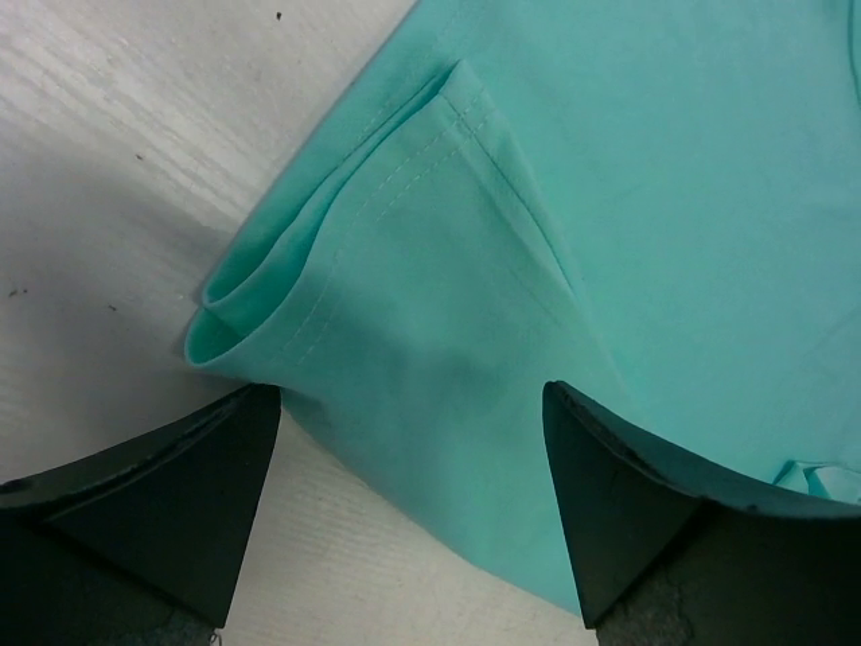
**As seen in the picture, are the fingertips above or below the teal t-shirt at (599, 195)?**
below

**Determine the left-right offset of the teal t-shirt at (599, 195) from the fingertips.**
7.1 centimetres to the right

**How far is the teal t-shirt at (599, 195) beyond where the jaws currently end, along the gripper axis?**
approx. 9.2 centimetres

